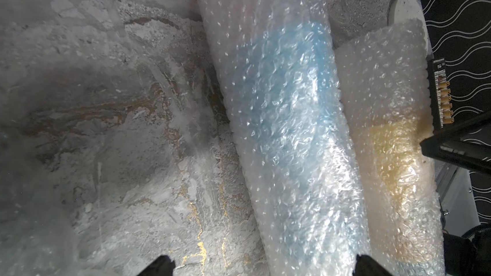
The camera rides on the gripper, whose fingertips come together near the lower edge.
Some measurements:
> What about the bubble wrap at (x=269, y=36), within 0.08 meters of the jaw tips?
no
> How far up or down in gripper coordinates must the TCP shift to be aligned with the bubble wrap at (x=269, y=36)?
up by 0.099 meters
